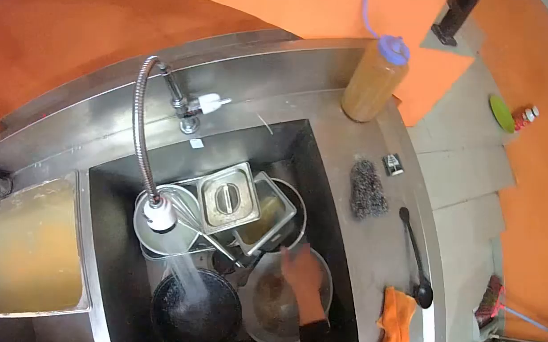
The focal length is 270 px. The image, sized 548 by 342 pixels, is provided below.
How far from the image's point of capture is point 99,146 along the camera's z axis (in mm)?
530

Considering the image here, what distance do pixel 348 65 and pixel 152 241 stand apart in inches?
26.84

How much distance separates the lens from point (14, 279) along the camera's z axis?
508mm

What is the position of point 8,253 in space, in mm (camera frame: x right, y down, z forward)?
(-823, 223, 519)

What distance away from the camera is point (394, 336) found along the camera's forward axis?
0.434m

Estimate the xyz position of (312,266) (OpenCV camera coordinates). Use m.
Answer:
(0.077, 0.176, 0.492)

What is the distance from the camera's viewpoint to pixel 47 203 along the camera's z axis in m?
0.629

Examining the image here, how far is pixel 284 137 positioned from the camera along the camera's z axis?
0.693m

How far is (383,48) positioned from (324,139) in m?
0.247

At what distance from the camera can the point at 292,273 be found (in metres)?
0.464

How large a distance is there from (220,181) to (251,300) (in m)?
0.347

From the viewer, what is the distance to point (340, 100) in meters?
0.611

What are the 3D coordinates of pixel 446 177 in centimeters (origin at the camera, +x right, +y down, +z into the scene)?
(89.2, -1.4, 120.3)

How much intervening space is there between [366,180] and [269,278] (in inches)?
15.60

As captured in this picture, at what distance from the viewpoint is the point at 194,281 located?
0.674 metres

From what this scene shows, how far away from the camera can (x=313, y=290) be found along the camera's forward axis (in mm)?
439

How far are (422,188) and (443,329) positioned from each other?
0.324m
